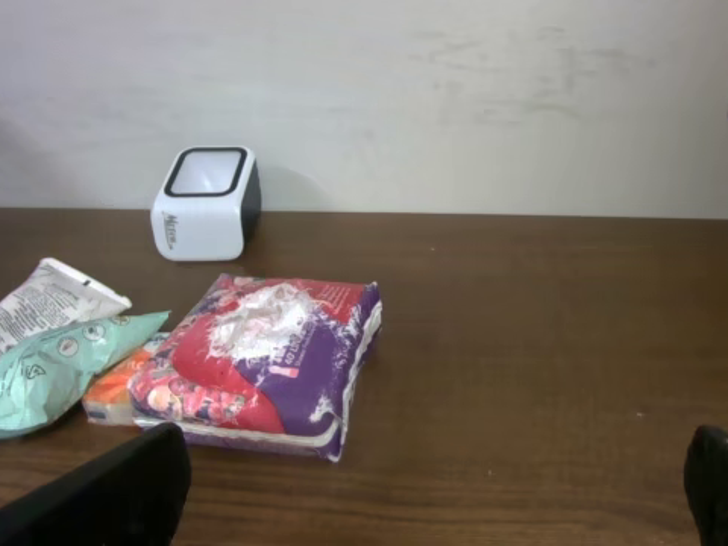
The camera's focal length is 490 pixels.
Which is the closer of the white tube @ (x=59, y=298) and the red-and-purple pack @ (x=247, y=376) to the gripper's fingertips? red-and-purple pack
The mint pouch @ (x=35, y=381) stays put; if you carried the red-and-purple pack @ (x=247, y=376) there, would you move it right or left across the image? left
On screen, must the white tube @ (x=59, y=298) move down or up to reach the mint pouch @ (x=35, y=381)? down
